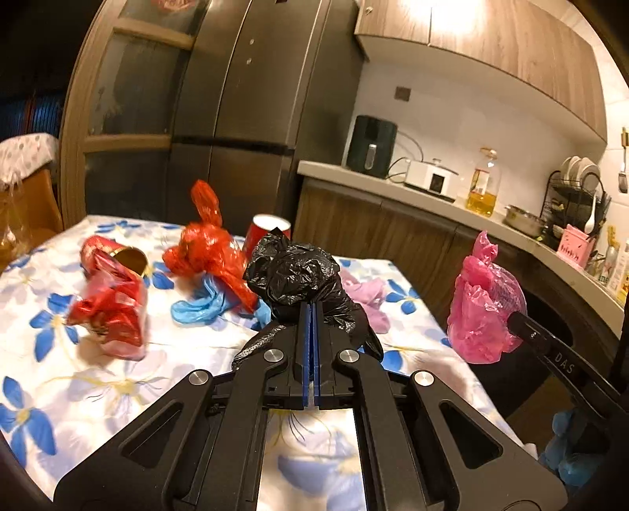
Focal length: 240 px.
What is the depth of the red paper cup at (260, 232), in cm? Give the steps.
True span ≈ 6.4 cm
Opposite edges: (245, 241), (286, 219)
Apparent span = √((286 - 245)² + (241 - 219)²) = 47 px
Depth = focal length × true span / apparent span = 240 × 6.4 / 47 = 32.7 cm
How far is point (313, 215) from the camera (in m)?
0.952
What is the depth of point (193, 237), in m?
0.239
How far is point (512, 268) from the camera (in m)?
0.678
